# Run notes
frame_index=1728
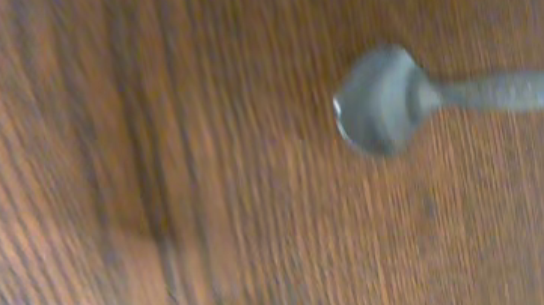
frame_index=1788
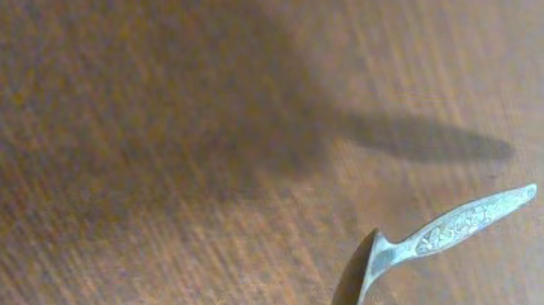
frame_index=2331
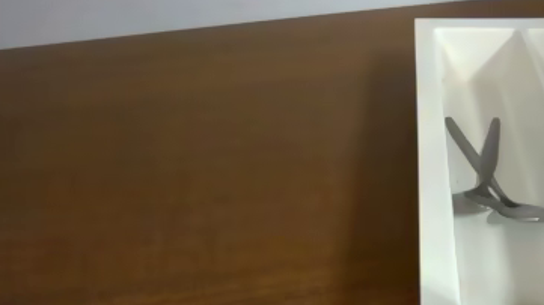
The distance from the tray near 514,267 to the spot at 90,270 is 26 centimeters.
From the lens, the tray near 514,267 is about 28 centimeters away.
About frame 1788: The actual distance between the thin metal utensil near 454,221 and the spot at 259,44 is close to 9 centimeters.
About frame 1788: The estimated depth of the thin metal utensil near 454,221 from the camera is 16 centimeters.
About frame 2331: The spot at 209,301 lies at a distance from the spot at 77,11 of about 44 centimeters.
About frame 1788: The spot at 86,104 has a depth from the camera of 11 centimeters.
